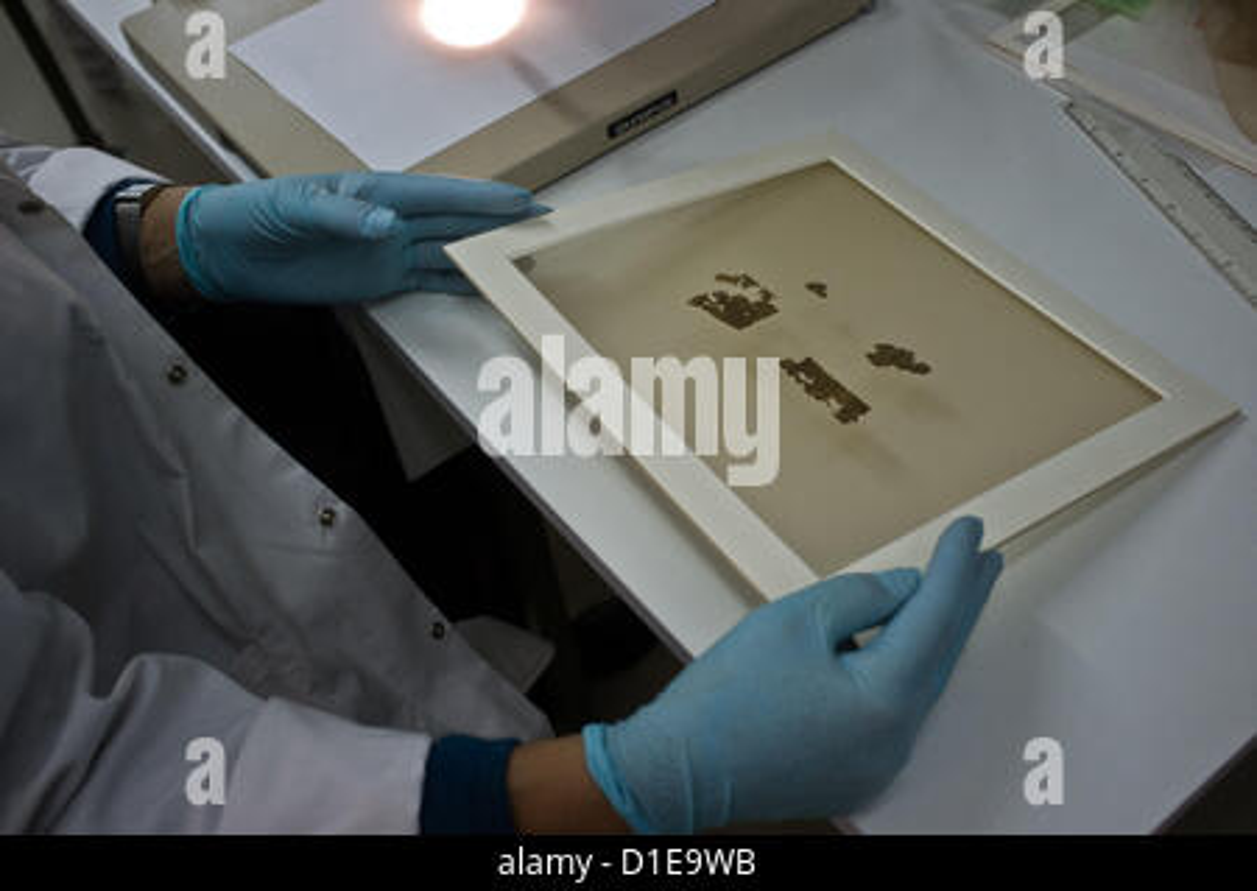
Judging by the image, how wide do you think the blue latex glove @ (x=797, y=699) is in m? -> 0.094
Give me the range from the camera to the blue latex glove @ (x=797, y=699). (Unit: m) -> 0.624
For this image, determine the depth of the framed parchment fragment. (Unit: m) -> 0.724
